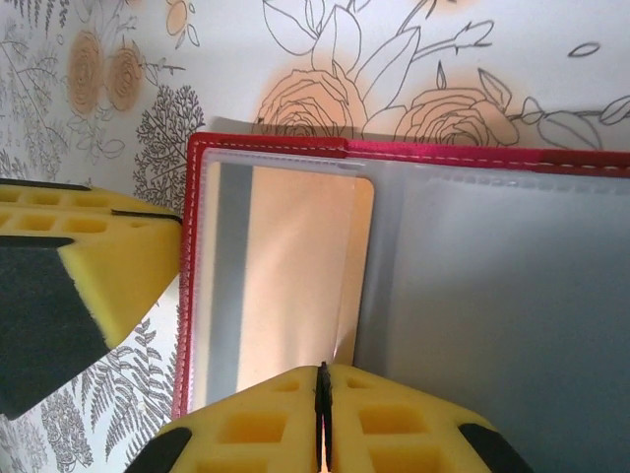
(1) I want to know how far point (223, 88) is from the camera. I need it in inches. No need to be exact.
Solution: Approx. 5 inches
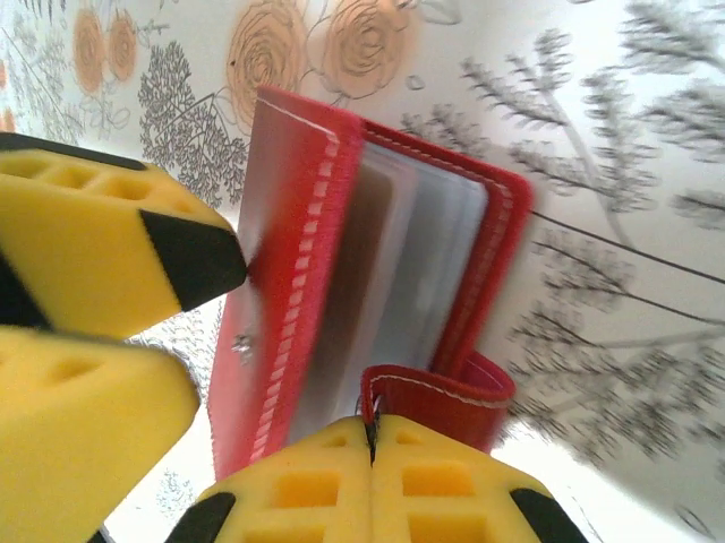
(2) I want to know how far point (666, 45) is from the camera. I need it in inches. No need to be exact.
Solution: Approx. 3 inches
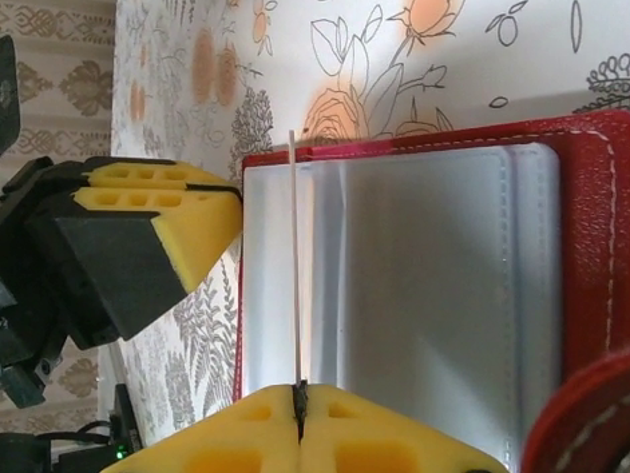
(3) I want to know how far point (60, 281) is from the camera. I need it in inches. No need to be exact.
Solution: Approx. 8 inches
